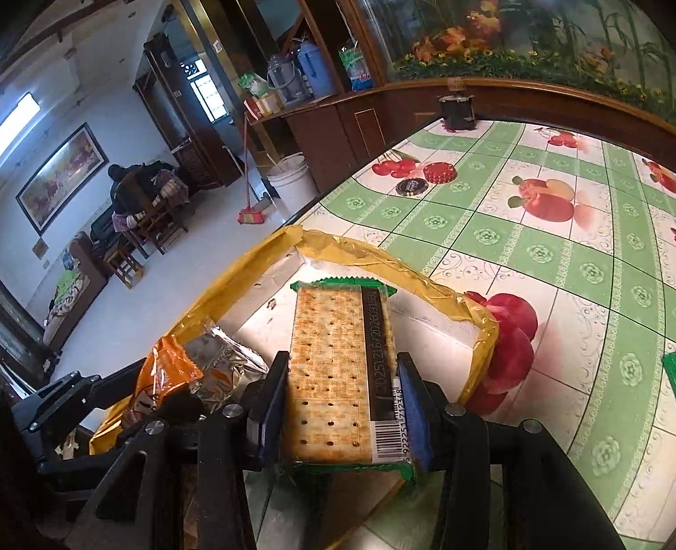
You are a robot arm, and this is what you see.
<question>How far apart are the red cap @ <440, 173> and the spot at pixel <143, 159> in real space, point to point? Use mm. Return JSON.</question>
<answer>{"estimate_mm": 5005}</answer>
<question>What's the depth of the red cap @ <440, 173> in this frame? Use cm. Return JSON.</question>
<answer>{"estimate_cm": 28.2}</answer>
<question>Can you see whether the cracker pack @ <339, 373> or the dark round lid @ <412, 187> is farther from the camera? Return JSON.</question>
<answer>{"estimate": "dark round lid"}</answer>
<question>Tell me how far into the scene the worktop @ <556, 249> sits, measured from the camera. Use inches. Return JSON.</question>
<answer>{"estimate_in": 6.6}</answer>
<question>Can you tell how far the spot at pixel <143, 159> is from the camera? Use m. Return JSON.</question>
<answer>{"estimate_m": 3.439}</answer>
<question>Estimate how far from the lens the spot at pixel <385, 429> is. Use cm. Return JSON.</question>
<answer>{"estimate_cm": 8.7}</answer>
